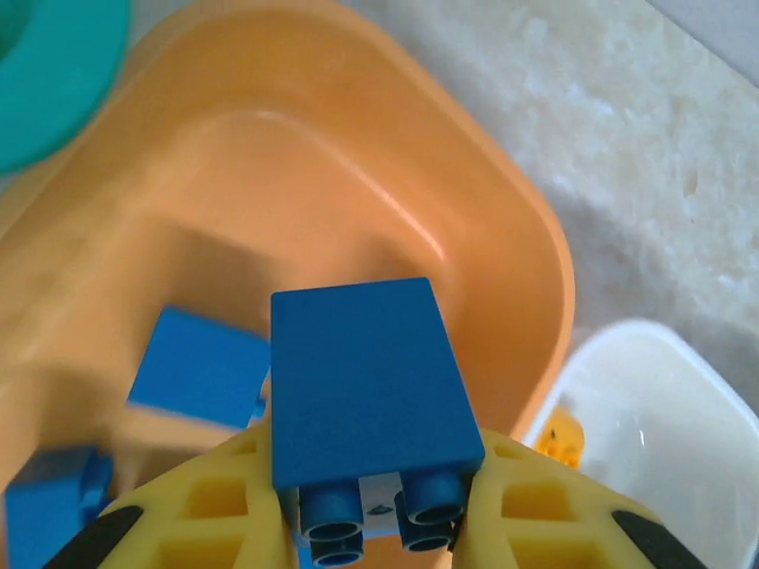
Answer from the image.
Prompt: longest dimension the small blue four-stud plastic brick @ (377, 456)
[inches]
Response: 1.7 inches

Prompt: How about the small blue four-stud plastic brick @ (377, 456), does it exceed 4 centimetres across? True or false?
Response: false

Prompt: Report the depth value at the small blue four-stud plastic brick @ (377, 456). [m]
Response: 0.063 metres

